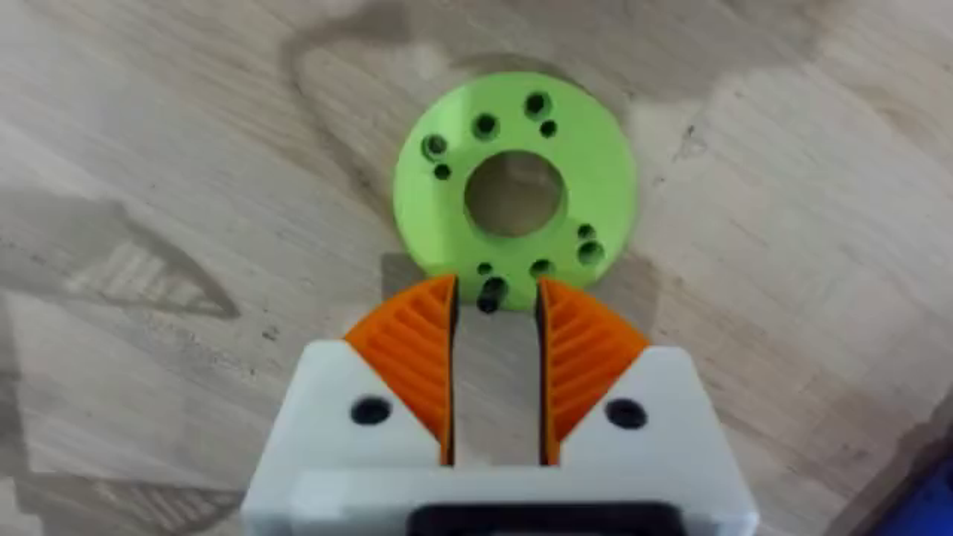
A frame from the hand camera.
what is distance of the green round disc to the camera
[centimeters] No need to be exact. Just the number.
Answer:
19
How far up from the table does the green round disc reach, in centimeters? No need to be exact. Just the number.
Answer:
2
